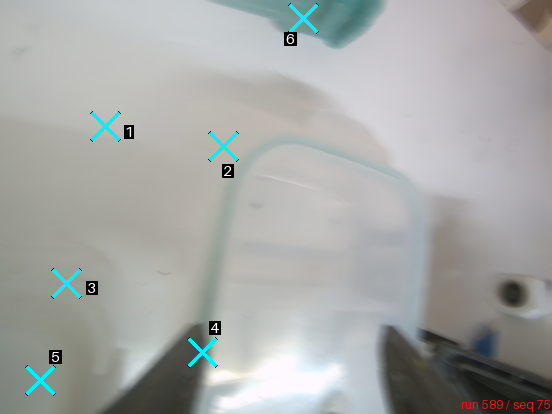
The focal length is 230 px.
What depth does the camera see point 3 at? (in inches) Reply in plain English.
Somewhere near 5.3 inches.
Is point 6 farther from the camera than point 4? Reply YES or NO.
YES.
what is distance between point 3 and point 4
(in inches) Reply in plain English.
It's about 3.7 inches.
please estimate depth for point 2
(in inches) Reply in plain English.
Maybe 6.5 inches.
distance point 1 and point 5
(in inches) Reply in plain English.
Estimated: 5.2 inches.
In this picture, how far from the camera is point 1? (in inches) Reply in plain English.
That's 5.5 inches.
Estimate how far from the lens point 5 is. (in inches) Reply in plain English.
5.1 inches, roughly.
